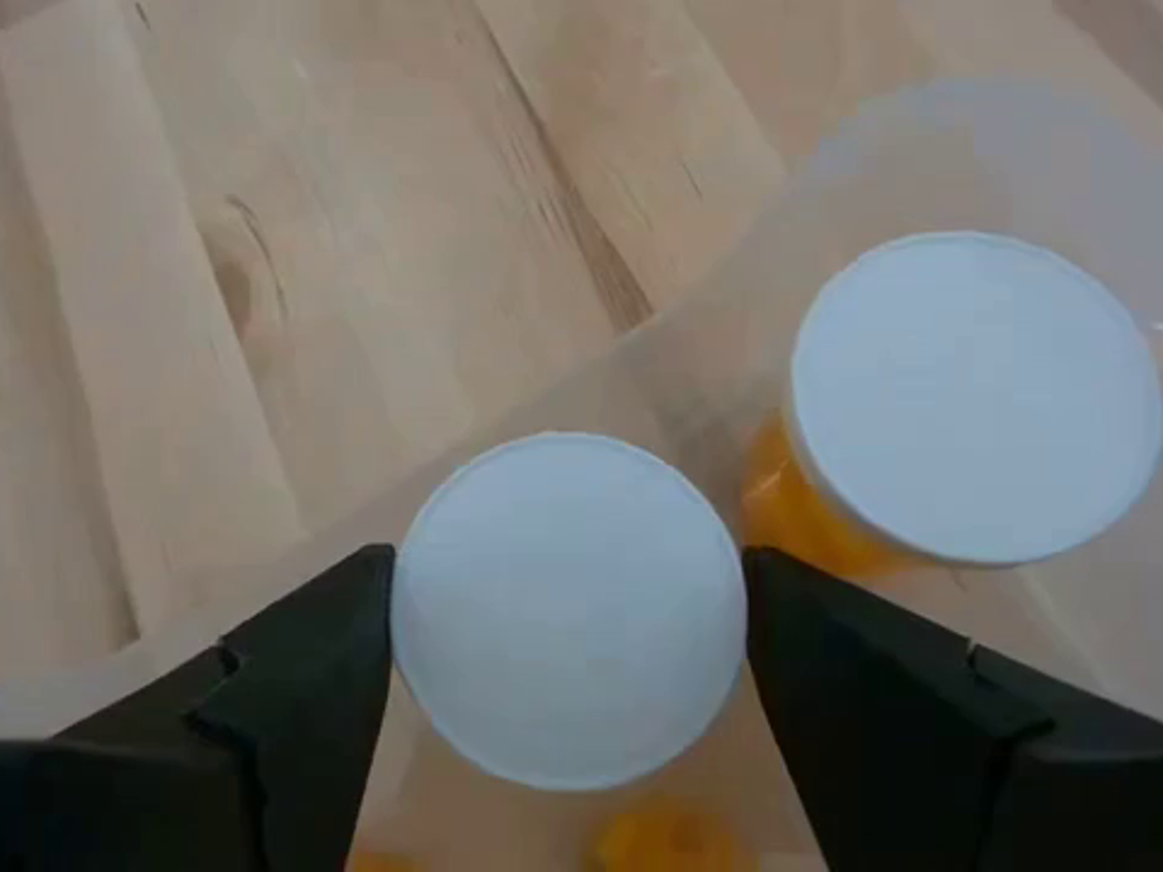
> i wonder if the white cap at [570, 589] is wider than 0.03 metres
yes
